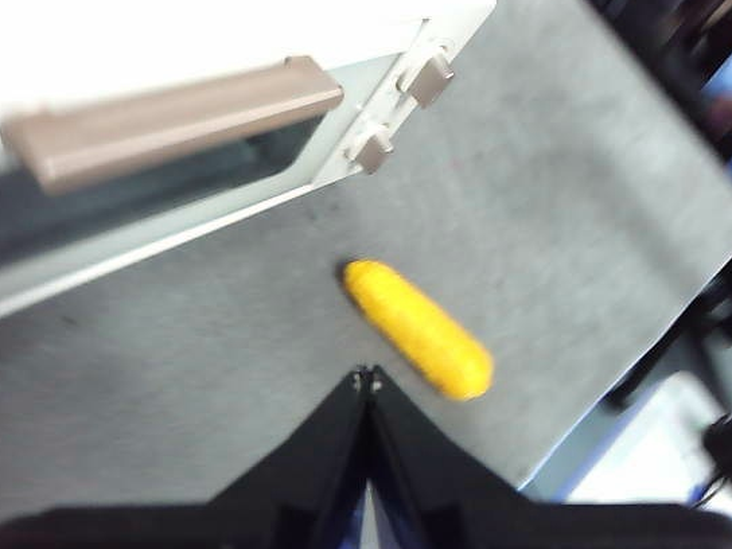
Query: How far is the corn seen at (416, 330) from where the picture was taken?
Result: 443 millimetres
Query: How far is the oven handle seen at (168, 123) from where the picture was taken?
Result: 219 millimetres
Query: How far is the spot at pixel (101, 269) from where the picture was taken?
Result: 360 millimetres
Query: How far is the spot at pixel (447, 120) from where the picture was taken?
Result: 617 millimetres
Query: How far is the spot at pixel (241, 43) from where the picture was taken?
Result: 242 millimetres
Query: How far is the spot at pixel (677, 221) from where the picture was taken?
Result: 729 millimetres
